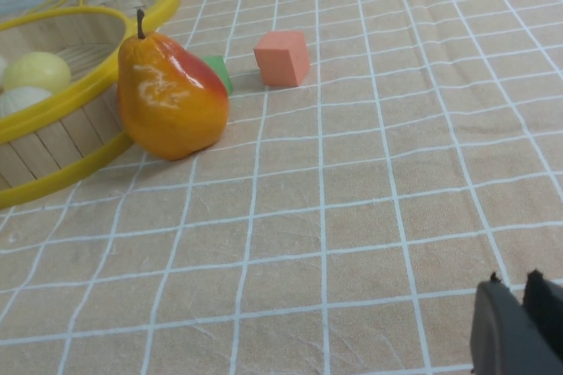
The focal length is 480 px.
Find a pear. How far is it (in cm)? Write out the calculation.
Pixel: (170, 101)
Opposite edges: (129, 135), (194, 55)
Size in pixels = √((194 - 129)² + (135 - 55)²) = 103 px
Physical size ≈ 7.8 cm
Distance from the camera = focal length · physical size / size in pixels = 480 · 7.8 / 103 = 36.3 cm
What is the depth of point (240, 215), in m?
0.329
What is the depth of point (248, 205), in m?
0.336
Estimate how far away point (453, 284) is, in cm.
26.0
